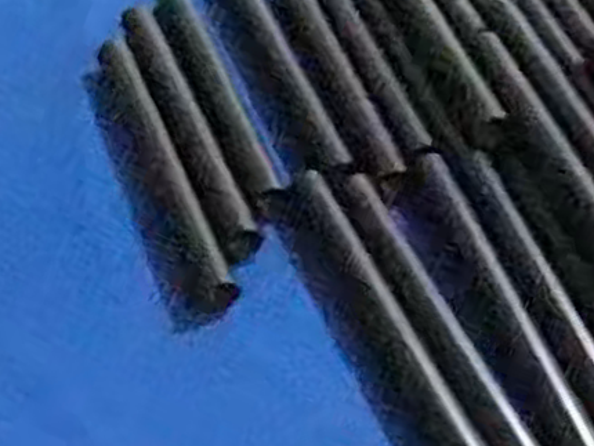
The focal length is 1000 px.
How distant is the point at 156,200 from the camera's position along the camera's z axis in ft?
1.913

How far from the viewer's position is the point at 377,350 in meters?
0.520

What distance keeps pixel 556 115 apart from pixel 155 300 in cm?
26.7

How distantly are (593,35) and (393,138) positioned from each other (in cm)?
16.2

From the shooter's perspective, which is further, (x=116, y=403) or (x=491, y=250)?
(x=491, y=250)

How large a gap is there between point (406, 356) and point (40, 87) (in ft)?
0.997

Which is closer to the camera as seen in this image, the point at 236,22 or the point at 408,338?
the point at 408,338

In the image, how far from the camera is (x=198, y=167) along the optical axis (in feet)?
1.963

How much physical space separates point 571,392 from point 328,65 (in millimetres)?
271

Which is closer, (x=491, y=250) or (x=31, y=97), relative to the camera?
(x=491, y=250)

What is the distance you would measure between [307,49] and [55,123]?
174 millimetres

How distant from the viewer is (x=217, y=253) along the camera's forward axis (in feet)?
1.842

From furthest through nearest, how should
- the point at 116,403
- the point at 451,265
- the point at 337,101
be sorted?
the point at 337,101
the point at 451,265
the point at 116,403

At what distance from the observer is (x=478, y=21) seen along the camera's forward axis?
68.3 cm

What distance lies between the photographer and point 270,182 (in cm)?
59.1

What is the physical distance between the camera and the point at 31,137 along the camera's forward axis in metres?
0.616

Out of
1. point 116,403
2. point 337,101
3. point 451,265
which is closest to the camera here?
point 116,403

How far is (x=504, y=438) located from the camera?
48.1cm

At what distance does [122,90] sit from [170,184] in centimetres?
9.1

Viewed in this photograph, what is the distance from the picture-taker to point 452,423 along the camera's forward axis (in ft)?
1.595

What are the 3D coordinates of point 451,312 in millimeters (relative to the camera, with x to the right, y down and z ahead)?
(82, 48, 534)

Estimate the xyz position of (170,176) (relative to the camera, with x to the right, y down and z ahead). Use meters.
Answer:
(-0.075, -0.028, 0.593)

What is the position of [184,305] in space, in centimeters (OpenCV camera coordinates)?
(-6.2, 4.5, 54.2)
